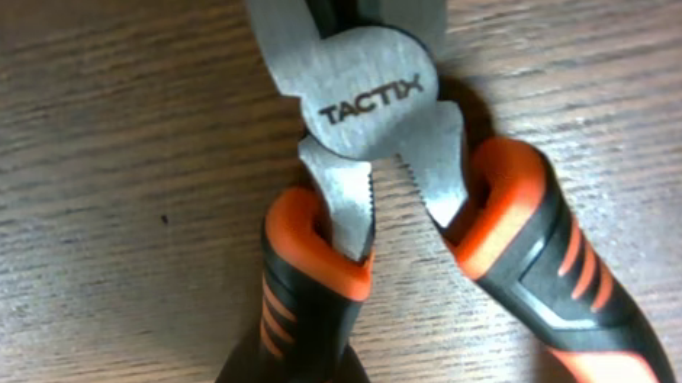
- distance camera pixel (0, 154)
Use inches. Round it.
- 3 in
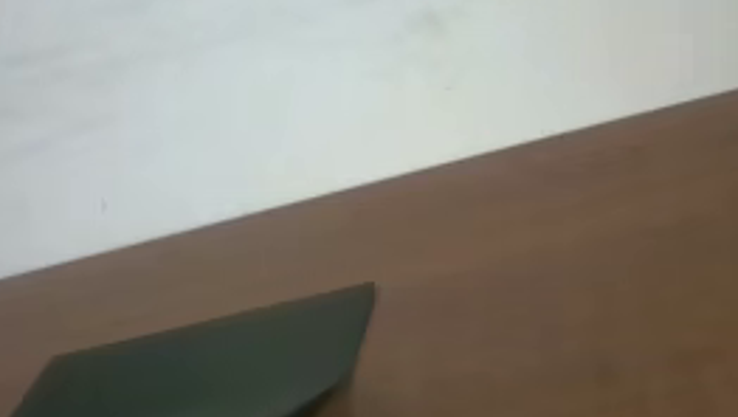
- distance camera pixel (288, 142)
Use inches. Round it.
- 26 in
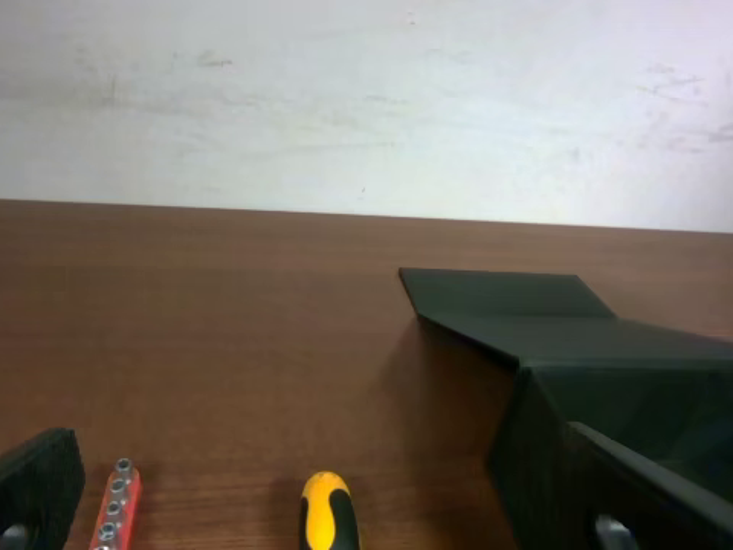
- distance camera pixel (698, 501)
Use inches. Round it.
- 3 in
